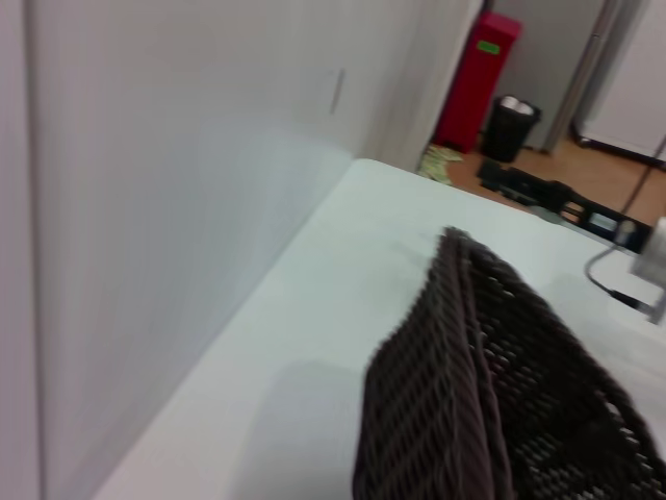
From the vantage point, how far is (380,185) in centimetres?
74.6

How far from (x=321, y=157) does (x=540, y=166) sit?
251.2 centimetres

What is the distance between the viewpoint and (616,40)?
2832 millimetres

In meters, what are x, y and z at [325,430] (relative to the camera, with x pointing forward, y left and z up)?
(0.423, 0.001, -0.118)

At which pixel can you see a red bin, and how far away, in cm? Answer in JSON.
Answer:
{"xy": [479, 73], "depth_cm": 277.8}

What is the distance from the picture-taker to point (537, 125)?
300.1cm

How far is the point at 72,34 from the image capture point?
18.6cm

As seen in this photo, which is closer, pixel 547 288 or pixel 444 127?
pixel 547 288

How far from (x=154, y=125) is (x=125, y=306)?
0.290ft

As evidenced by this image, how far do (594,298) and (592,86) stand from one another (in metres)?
2.664

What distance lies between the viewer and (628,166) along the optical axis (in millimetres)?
3118

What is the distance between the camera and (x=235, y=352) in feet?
1.520

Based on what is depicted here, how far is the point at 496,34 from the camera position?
2.673 meters

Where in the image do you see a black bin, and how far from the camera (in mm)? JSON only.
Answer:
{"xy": [513, 125], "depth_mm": 2900}

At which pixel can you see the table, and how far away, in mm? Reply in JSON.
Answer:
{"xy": [302, 313], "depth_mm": 519}

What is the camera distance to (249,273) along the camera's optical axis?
492 millimetres

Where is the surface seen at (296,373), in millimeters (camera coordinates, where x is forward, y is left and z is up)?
(461, 22, -88)

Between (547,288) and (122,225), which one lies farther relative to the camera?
(547,288)

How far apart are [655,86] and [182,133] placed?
3048 mm

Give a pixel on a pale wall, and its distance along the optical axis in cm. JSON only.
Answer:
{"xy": [156, 207], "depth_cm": 28.8}

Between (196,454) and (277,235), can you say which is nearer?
(196,454)
